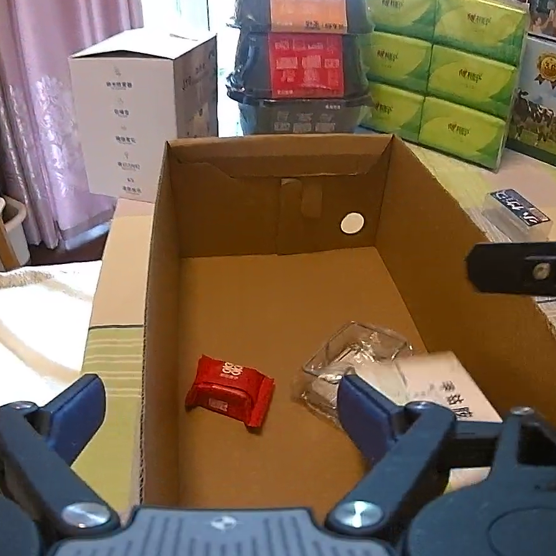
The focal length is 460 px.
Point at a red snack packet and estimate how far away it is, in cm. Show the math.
Location: (230, 390)
Endpoints: (193, 380), (270, 406)
Span in pixels = √((270 − 193)² + (406 − 380)²) = 81 px
Physical span ≈ 5.7 cm
Depth = focal length × physical span / span in pixels = 460 × 5.7 / 81 = 32.4 cm
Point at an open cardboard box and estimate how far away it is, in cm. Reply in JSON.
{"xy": [269, 271], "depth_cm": 44.5}
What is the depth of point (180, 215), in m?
0.43
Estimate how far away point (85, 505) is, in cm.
6.2
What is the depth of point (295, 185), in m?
0.42
